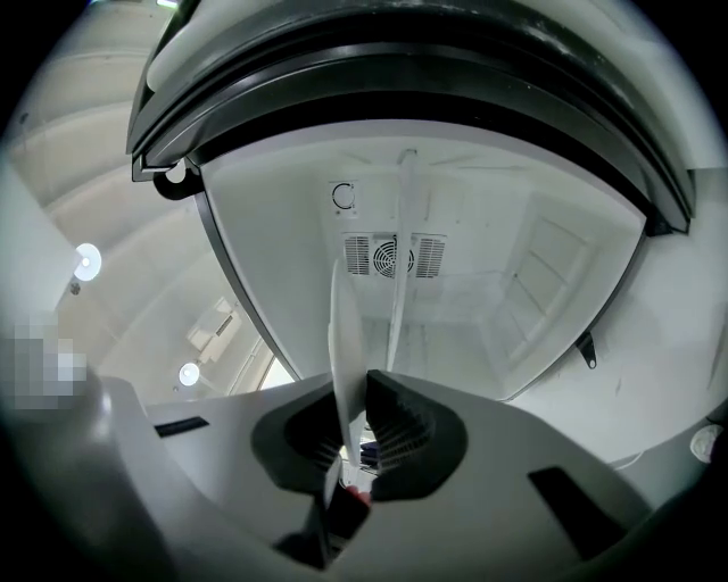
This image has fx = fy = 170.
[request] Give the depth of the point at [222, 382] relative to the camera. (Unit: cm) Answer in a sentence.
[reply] The z-distance from the camera to the point at [222, 382] is 318.1 cm.
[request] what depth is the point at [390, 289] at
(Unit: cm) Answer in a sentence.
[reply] The z-distance from the camera to the point at [390, 289] is 38.9 cm.
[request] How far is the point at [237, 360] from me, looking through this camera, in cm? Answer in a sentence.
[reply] The depth of the point at [237, 360] is 368.5 cm.
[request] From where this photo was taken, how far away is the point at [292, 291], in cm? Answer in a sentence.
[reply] The distance between the lens and the point at [292, 291] is 24.5 cm.
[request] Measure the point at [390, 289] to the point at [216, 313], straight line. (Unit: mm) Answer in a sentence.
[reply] Taking depth into account, the point at [390, 289] and the point at [216, 313] are 4858 mm apart.
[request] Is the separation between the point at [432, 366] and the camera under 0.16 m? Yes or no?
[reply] no
